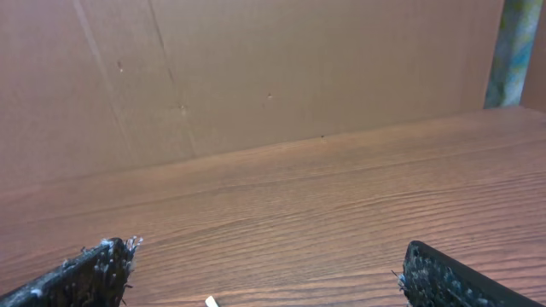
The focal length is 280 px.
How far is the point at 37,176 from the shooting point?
65.9cm

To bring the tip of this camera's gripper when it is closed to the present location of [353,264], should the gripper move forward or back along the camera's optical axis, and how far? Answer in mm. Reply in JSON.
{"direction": "forward", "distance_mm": 211}

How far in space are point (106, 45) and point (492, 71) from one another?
0.809m

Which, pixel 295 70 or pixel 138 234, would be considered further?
pixel 295 70

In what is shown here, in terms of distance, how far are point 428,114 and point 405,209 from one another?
0.350 meters

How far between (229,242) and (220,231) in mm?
30

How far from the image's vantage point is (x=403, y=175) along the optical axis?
44.4cm

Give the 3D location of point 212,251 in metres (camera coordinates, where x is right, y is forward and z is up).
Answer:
(-0.076, 0.362, -0.130)

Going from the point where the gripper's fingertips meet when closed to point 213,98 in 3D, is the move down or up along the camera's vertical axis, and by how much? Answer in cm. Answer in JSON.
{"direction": "up", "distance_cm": 15.1}

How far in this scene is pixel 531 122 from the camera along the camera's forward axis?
1.740 ft

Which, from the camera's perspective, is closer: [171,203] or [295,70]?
[171,203]

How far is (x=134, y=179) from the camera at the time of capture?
600 millimetres

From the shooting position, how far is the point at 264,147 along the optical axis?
635 millimetres

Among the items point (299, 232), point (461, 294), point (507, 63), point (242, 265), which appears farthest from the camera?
point (507, 63)

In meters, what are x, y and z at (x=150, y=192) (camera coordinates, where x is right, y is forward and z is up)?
(-0.233, 0.536, -0.078)

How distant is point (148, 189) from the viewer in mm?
544

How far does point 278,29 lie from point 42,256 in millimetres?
553

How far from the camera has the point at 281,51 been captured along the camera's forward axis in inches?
22.15

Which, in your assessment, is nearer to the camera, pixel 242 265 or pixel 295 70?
pixel 242 265

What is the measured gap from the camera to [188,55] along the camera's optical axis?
0.560 m

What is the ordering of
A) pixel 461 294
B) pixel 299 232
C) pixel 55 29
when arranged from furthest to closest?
pixel 55 29
pixel 299 232
pixel 461 294

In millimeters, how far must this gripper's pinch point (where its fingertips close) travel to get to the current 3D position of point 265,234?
291

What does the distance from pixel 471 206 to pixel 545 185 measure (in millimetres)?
111

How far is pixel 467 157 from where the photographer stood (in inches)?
18.04

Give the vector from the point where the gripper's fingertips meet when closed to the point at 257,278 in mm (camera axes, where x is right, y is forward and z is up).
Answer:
(-15, 217, -108)

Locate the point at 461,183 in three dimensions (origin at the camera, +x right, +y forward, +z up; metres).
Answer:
(0.279, 0.400, -0.046)

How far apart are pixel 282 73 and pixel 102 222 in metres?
0.436
